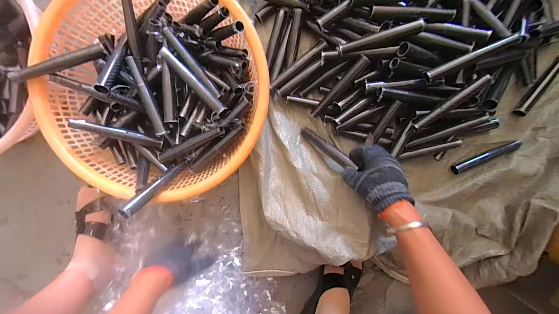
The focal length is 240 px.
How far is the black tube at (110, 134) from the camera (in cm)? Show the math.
Endpoints: (67, 122), (162, 144)
Actual size ≈ 18.4 cm
Apparent size = sqrt((162 - 67)^2 + (144 - 122)^2) = 98 px
Depth = focal length * actual size / apparent size = 240 * 18.4 / 98 = 45.1 cm
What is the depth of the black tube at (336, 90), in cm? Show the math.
Endpoints: (368, 58), (312, 117)
Actual size ≈ 16.5 cm
Apparent size = sqrt((368 - 312)^2 + (117 - 58)^2) = 81 px
Depth = focal length * actual size / apparent size = 240 * 16.5 / 81 = 48.9 cm
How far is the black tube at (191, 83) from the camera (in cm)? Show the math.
Endpoints: (161, 48), (224, 114)
Actual size ≈ 16.8 cm
Apparent size = sqrt((224 - 161)^2 + (114 - 48)^2) = 91 px
Depth = focal length * actual size / apparent size = 240 * 16.8 / 91 = 44.3 cm
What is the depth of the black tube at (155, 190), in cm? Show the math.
Endpoints: (121, 215), (187, 162)
Actual size ≈ 15.4 cm
Apparent size = sqrt((187 - 121)^2 + (215 - 162)^2) = 85 px
Depth = focal length * actual size / apparent size = 240 * 15.4 / 85 = 43.5 cm
